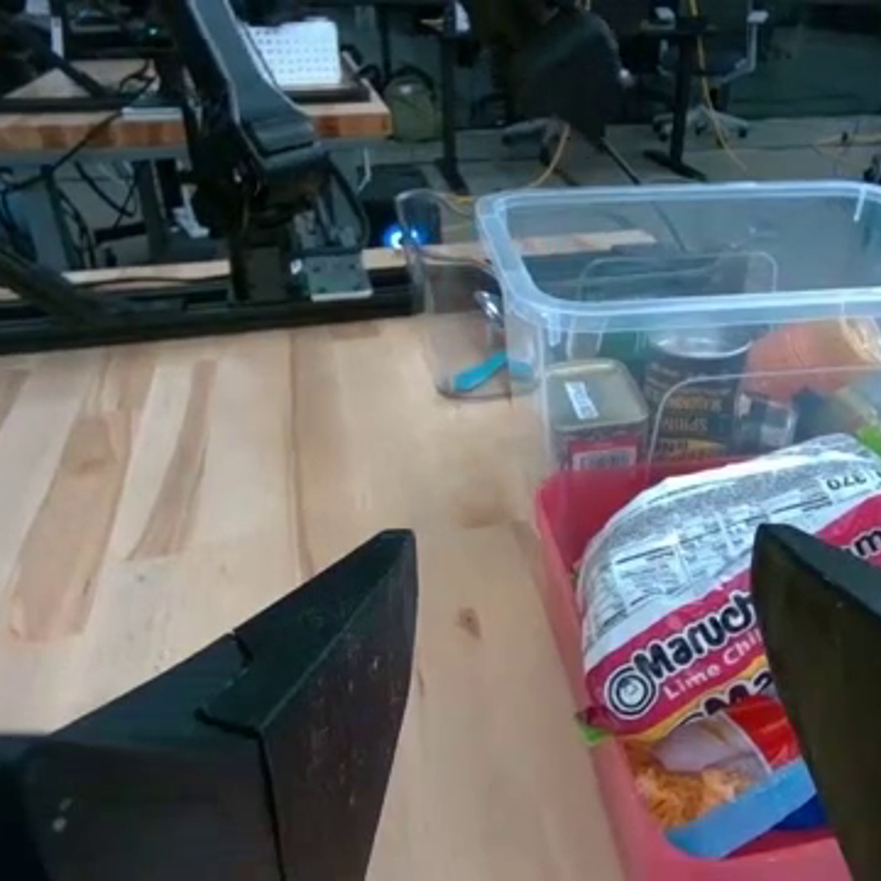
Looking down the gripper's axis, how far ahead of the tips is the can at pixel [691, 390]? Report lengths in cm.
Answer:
25.0 centimetres ahead.
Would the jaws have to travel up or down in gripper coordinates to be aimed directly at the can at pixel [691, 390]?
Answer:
Move the gripper down.
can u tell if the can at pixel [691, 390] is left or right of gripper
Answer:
My answer: right.
